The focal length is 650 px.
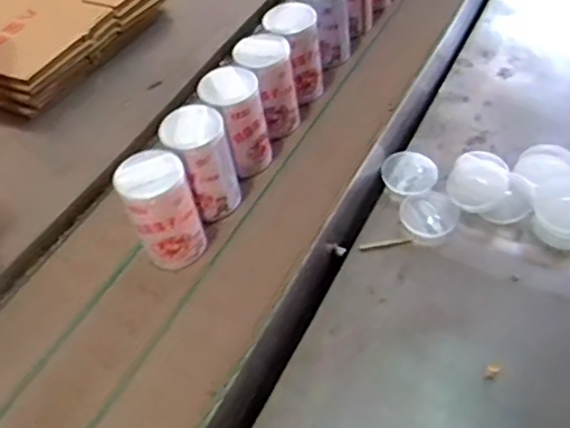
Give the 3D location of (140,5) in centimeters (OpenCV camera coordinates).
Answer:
(-22.6, -32.7, 100.4)

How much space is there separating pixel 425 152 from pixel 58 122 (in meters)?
0.503

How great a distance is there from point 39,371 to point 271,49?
0.408 meters

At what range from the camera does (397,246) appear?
0.694 m

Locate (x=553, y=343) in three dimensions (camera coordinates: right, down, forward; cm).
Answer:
(24.6, 11.8, 59.1)

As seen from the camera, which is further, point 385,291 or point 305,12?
point 305,12

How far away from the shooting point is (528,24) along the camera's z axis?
3.095ft

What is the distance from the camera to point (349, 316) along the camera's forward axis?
25.67 inches

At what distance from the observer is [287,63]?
733mm

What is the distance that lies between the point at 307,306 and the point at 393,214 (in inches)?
5.94

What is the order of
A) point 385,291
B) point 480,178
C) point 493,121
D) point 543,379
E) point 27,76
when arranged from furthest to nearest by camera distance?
point 27,76 → point 493,121 → point 480,178 → point 385,291 → point 543,379

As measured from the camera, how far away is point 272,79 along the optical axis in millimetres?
736

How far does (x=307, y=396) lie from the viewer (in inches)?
24.27

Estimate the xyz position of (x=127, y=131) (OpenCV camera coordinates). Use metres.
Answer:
(-0.207, -0.110, 0.859)

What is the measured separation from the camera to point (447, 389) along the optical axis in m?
0.596

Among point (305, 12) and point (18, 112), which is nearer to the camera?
point (305, 12)

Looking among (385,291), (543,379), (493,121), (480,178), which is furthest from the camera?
(493,121)

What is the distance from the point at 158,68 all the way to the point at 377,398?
0.592 meters

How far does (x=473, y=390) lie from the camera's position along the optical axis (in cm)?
59.0

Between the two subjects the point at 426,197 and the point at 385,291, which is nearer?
the point at 385,291

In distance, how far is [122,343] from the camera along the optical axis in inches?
24.45

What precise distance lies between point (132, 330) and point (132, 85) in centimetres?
44.3

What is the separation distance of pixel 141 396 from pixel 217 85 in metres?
0.319
